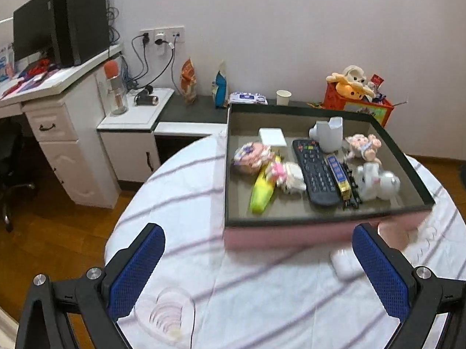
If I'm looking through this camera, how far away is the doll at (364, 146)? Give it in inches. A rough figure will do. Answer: 14in
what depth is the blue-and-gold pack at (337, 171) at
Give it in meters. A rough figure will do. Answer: 0.31m
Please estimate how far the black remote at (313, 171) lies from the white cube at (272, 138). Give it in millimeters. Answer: 86mm
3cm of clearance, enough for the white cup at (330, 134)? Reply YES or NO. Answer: NO
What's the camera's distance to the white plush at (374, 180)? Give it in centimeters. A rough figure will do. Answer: 28cm
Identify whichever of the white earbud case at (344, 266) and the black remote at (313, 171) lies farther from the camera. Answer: the black remote
